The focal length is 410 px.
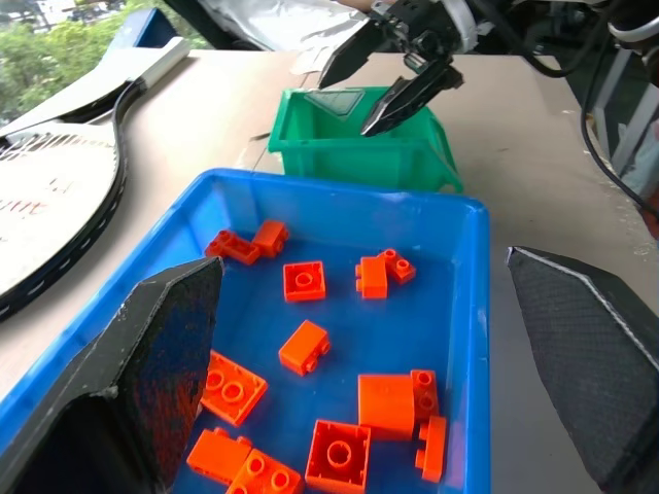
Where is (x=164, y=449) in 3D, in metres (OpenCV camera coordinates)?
(-0.028, 0.034, 0.067)

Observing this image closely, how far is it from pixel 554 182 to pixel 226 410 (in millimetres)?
360

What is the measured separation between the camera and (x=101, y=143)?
483mm

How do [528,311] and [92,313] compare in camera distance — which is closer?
[528,311]

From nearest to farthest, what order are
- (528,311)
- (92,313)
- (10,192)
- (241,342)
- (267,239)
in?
(528,311) < (92,313) < (241,342) < (267,239) < (10,192)

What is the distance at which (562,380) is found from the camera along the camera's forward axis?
77 millimetres

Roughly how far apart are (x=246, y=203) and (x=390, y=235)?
12.2 cm

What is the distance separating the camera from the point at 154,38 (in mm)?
954

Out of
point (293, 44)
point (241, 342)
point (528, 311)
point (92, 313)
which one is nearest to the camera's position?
point (528, 311)

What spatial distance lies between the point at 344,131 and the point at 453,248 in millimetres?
181

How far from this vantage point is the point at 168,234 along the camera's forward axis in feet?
0.969

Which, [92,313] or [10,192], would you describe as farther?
[10,192]

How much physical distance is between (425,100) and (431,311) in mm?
154

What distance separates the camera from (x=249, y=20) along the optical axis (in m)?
1.043

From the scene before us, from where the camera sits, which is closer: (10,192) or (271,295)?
(271,295)

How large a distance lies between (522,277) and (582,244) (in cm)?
29.3

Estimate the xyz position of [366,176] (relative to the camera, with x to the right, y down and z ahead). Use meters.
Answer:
(0.030, -0.062, 0.349)

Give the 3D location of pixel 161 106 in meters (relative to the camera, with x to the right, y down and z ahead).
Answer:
(-0.237, -0.199, 0.563)

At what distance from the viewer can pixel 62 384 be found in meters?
0.056

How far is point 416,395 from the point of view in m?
0.234

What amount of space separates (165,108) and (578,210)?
516 mm

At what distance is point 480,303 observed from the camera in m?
0.227

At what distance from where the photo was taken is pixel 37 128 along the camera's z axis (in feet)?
1.594
